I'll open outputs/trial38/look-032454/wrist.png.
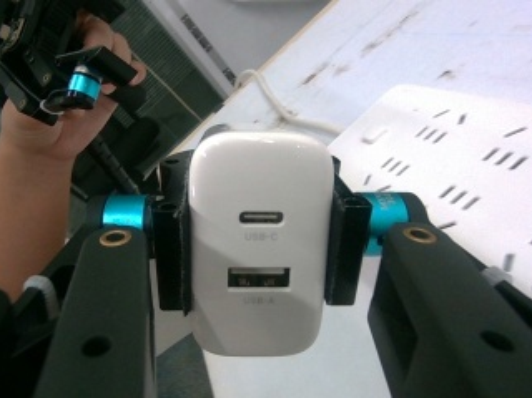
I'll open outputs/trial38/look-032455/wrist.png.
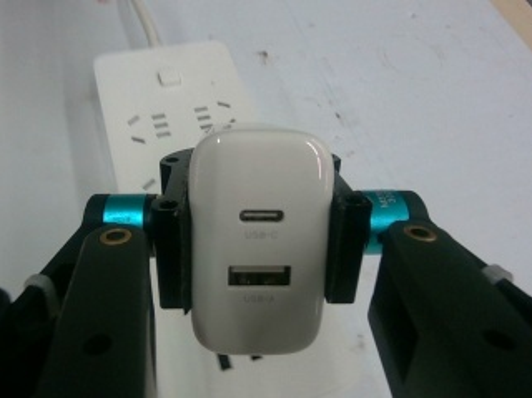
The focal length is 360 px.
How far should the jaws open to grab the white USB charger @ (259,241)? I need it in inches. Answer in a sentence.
The real-world width of the white USB charger @ (259,241) is close to 1.3in.
